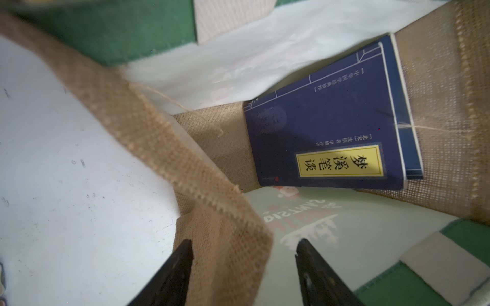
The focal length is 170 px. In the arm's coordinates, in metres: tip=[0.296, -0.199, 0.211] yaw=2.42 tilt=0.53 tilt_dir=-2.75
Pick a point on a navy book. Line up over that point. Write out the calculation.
Navy book: pixel (332, 134)
Spot straight below the gripper: (214, 182)
Gap right in the picture ≈ 0.122 m
Gap up in the picture ≈ 0.067 m
Picture right, in the arm's axes = (cos(yaw), sin(yaw)) = (cos(2.42), sin(2.42)) = (-0.751, 0.661)
Picture up, in the arm's axes = (-sin(yaw), cos(yaw)) = (-0.661, -0.751)
Move = gap right * picture right + gap up * picture up = 0.122 * (-0.751, 0.661) + 0.067 * (-0.661, -0.751) = (-0.136, 0.030) m
New position = tip + move = (0.296, -0.199) + (-0.136, 0.030) = (0.160, -0.169) m
Length of the move = sqrt((-0.136)^2 + 0.030^2) = 0.139 m
Already lined up (within 0.02 m)? 0.139 >= 0.02, so no
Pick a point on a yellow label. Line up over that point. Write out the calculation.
Yellow label: pixel (351, 162)
Spot straight below the gripper: (214, 182)
Gap right in the picture ≈ 0.136 m
Gap up in the picture ≈ 0.038 m
Picture right, in the arm's axes = (cos(yaw), sin(yaw)) = (cos(2.42), sin(2.42)) = (-0.751, 0.661)
Picture up, in the arm's axes = (-sin(yaw), cos(yaw)) = (-0.661, -0.751)
Move = gap right * picture right + gap up * picture up = 0.136 * (-0.751, 0.661) + 0.038 * (-0.661, -0.751) = (-0.127, 0.061) m
New position = tip + move = (0.296, -0.199) + (-0.127, 0.061) = (0.169, -0.138) m
Length of the move = sqrt((-0.127)^2 + 0.061^2) = 0.141 m
Already lined up (within 0.02 m)? 0.141 >= 0.02, so no
